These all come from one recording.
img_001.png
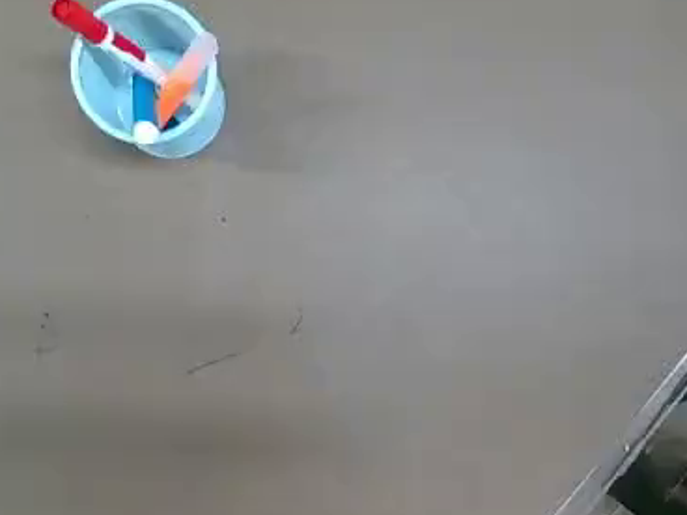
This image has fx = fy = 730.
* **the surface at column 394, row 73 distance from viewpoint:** 57.2 centimeters.
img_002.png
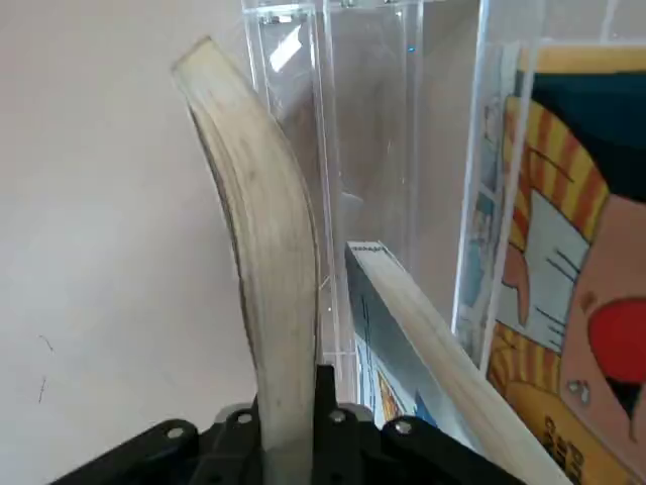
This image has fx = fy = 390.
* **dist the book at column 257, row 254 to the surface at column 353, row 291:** 14.1 centimeters.
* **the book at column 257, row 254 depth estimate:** 11.0 centimeters.
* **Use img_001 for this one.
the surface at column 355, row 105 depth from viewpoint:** 57.1 centimeters.
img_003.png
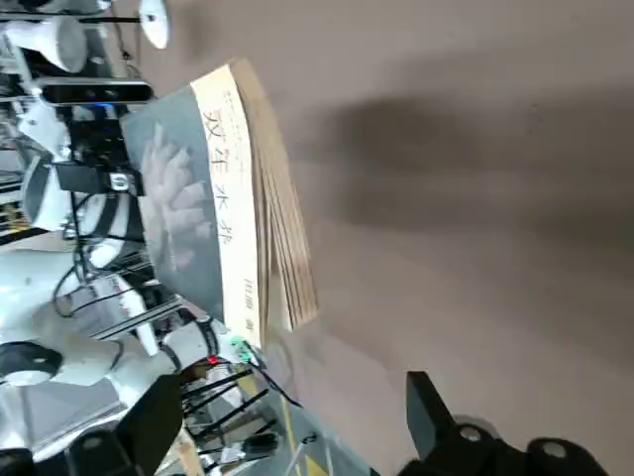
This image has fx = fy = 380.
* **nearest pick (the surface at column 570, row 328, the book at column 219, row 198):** The book at column 219, row 198.
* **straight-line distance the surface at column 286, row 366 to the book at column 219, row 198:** 91.2 centimeters.
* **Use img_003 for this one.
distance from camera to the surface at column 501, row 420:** 56.7 centimeters.
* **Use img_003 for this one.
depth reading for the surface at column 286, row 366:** 110.1 centimeters.
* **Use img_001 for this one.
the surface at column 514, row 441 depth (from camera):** 57.3 centimeters.
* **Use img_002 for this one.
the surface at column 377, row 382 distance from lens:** 23.4 centimeters.
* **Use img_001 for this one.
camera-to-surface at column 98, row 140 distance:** 56.4 centimeters.
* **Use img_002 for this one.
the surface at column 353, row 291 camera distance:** 24.4 centimeters.
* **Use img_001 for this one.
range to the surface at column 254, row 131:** 56.8 centimeters.
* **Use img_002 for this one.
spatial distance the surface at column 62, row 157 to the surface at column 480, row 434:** 35.0 centimeters.
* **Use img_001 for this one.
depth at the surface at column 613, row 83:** 57.7 centimeters.
